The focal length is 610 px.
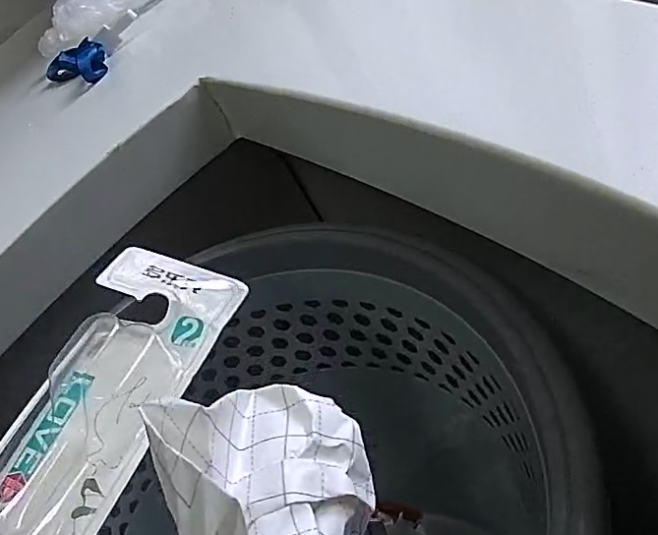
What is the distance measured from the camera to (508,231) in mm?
161

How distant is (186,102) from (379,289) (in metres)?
0.12

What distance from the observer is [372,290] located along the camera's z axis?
0.26m

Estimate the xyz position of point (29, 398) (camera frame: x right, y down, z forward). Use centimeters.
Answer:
(-15.0, 6.1, 27.3)

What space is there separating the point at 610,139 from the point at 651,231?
0.087 feet

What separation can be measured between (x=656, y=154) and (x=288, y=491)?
105 millimetres

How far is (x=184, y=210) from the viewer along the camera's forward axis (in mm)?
288

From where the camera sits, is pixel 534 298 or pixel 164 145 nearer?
pixel 534 298

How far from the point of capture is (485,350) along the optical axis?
0.21m

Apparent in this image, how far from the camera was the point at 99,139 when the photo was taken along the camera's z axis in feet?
0.90

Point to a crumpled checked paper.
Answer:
[282, 492]

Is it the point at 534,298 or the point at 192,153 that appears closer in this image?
the point at 534,298

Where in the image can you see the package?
(77, 444)

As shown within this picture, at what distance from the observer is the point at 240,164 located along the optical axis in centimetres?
29.7

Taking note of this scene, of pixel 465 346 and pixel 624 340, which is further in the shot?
pixel 465 346

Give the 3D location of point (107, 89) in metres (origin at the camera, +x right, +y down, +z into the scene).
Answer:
(-0.128, -0.112, 0.336)

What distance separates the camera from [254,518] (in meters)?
0.09

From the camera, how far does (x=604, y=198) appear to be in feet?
0.39

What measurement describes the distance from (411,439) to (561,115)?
0.770 feet
